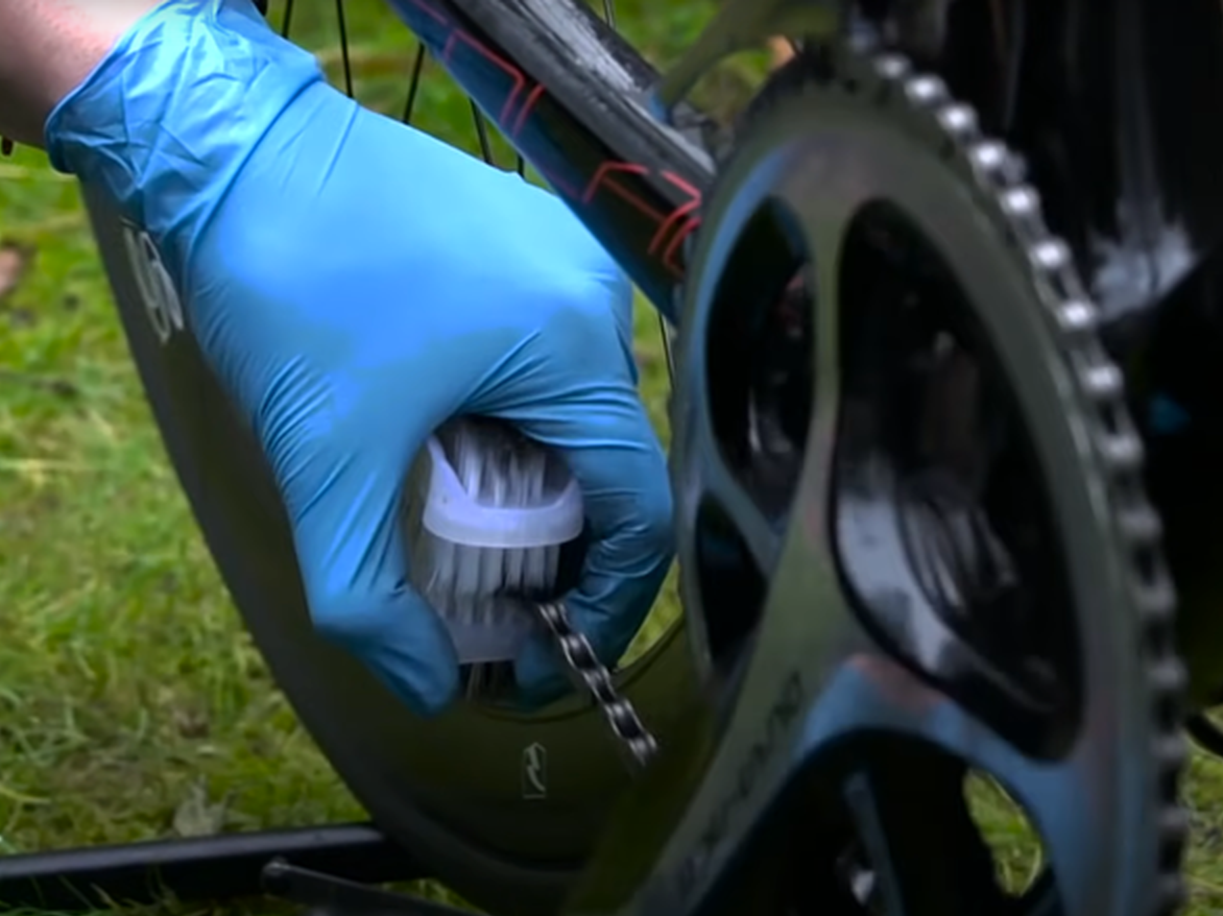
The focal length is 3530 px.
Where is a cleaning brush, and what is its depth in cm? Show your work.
Position in the image: (491, 541)
Edge pixels: (481, 695), (495, 422)
Apparent size = √((495 - 481)² + (695 - 422)²) = 273 px
Physical size ≈ 7.3 cm
Distance from the camera = focal length × physical size / apparent size = 3530 × 7.3 / 273 = 94.4 cm
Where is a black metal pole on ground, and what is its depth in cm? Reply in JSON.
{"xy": [138, 871], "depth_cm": 109.4}
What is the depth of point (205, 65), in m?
0.970
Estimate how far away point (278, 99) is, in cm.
97.5
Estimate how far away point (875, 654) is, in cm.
76.7
